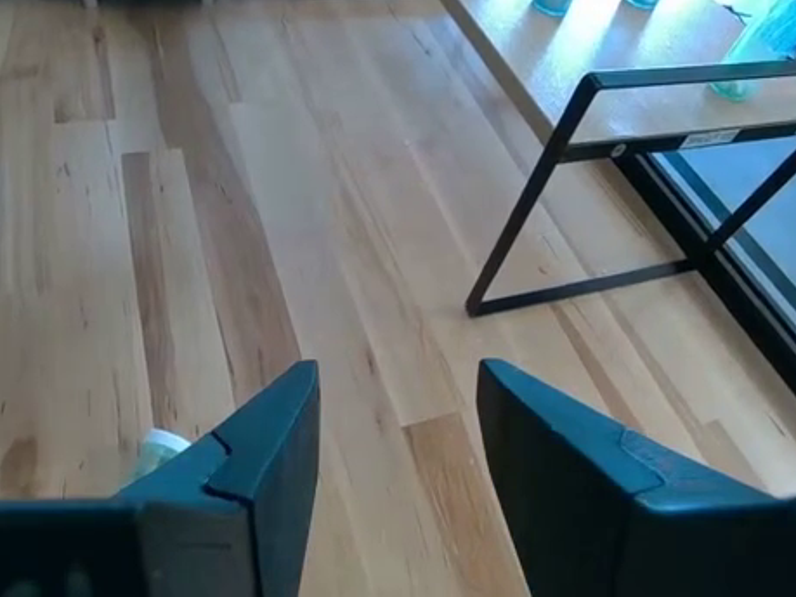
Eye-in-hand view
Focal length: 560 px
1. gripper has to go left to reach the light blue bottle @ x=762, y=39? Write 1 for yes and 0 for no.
0
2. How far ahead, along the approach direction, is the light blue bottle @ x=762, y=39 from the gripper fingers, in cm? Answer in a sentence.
Moving straight along its axis, the tool tip reaches the level of the light blue bottle @ x=762, y=39 after 21.5 cm.
